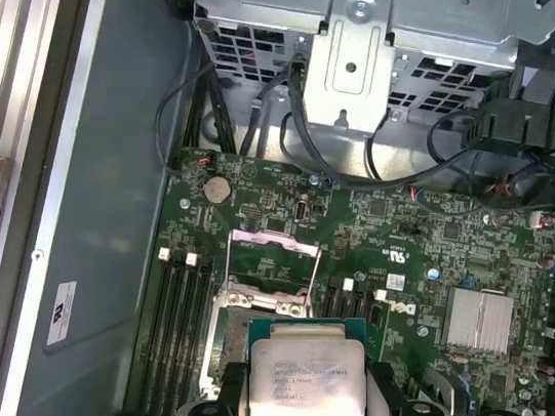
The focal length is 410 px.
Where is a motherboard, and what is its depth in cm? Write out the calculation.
Pixel: (449, 290)
Endpoints: (148, 279), (546, 346)
Apparent size = sqrt((546 - 148)^2 + (346 - 279)^2) = 404 px
Physical size: about 30.3 cm
Distance from the camera = focal length * physical size / apparent size = 410 * 30.3 / 404 = 30.8 cm
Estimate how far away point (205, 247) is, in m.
0.310
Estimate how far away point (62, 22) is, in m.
0.168
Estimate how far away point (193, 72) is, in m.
0.325
